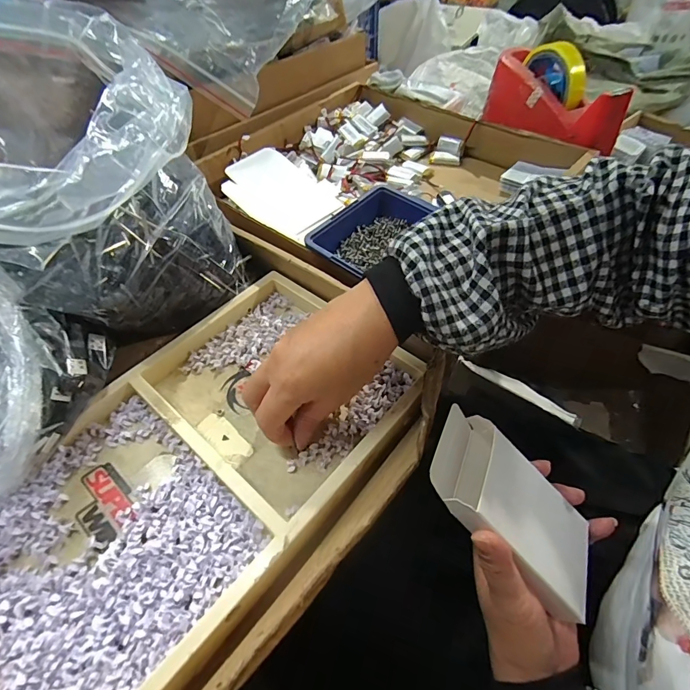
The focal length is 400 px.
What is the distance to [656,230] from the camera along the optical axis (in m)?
0.239

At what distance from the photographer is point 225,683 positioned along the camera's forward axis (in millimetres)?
203

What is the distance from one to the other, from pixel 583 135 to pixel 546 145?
0.041 meters

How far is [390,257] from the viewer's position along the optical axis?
0.263 metres

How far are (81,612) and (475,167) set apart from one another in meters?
0.613

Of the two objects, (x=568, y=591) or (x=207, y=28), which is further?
(x=207, y=28)

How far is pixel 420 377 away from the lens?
32.1cm

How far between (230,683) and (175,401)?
0.649 ft

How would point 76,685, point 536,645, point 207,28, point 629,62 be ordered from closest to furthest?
point 76,685, point 536,645, point 207,28, point 629,62

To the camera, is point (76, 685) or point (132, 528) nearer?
point (76, 685)

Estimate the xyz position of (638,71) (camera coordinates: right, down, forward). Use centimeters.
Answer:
(88.5, -82.5, 119.6)

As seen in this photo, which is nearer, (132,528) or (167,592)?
(167,592)

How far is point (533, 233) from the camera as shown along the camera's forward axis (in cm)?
25.1

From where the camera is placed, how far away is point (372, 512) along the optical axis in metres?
0.252

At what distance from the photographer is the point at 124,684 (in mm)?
212

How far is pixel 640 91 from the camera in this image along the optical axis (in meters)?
1.115

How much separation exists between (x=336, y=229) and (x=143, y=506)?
28.5 cm

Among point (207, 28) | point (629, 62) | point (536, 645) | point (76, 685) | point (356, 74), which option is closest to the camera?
point (76, 685)

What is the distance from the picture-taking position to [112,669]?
0.216 m

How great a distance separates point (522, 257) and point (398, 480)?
6.30 inches

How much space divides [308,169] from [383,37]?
5.240 ft

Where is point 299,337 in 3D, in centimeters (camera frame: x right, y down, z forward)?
(-3.0, -0.5, 26.4)

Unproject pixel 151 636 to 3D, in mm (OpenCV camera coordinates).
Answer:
(-107, 161, 224)
